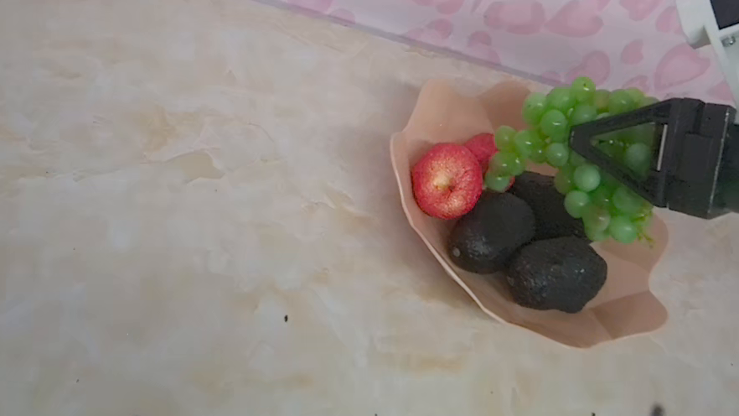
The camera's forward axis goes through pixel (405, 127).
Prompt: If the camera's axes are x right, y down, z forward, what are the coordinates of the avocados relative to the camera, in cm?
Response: [12.6, 9.8, 41.7]

